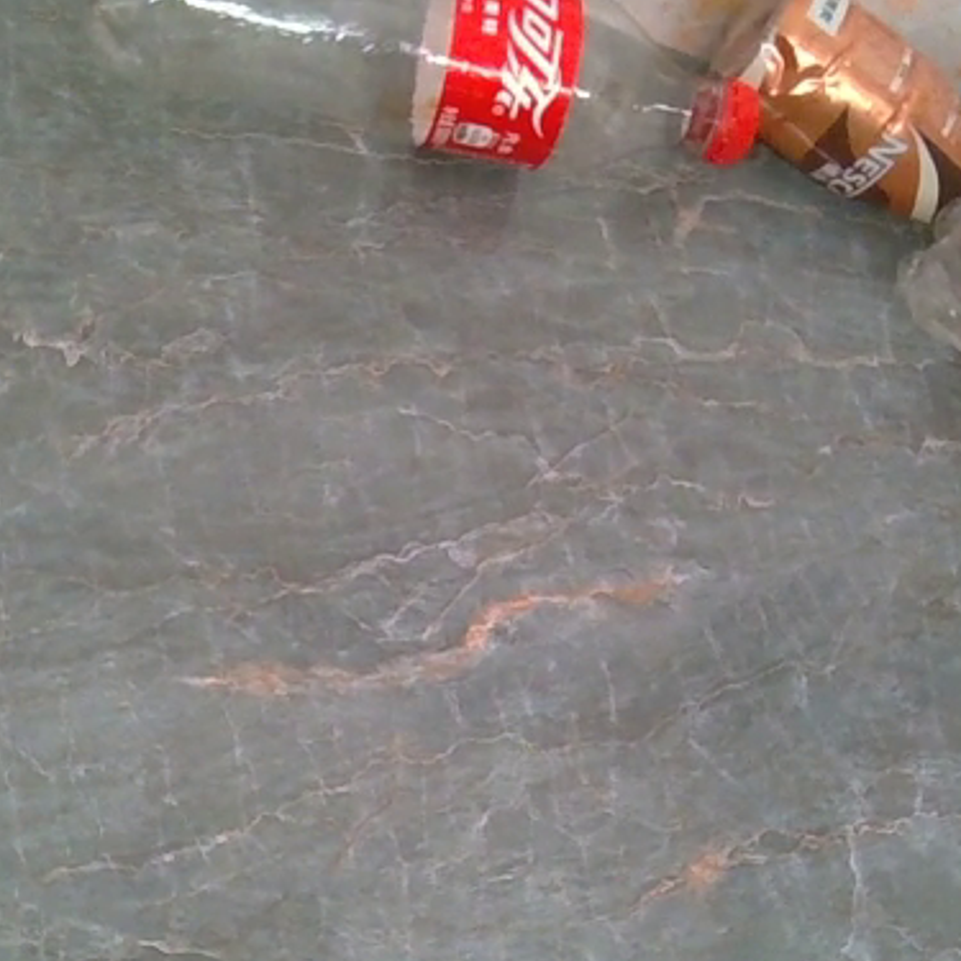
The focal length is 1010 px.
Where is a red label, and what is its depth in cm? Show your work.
Position in the image: (513, 47)
Endpoints: (448, 60), (571, 86)
Span in the image = √((571 - 448)² + (86 - 60)²) = 126 px
Physical span ≈ 4.4 cm
Depth = focal length × physical span / span in the image = 1010 × 4.4 / 126 = 35.3 cm
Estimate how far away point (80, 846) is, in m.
0.295
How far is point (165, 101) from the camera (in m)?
0.360
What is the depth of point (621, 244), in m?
0.401
